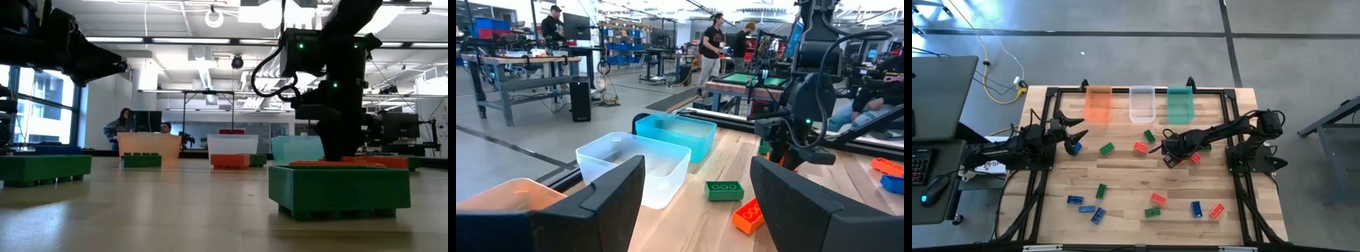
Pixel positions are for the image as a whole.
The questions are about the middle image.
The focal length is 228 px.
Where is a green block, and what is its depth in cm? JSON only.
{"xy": [724, 189], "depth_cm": 39.5}
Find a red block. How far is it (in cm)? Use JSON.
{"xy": [748, 215], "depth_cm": 33.7}
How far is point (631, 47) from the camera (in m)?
4.752
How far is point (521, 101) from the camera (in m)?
3.126
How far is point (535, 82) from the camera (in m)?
3.003
